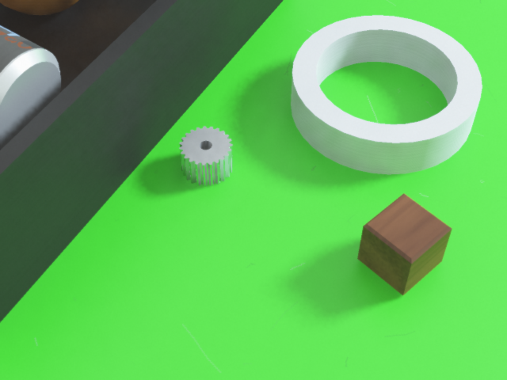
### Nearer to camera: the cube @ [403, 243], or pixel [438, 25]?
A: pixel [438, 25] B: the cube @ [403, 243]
B

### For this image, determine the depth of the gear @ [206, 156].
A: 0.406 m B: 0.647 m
A

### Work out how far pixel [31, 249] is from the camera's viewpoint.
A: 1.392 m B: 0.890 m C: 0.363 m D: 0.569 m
C

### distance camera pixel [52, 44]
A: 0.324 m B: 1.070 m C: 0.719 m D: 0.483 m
D

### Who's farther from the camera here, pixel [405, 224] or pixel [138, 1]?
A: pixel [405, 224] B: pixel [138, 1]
B

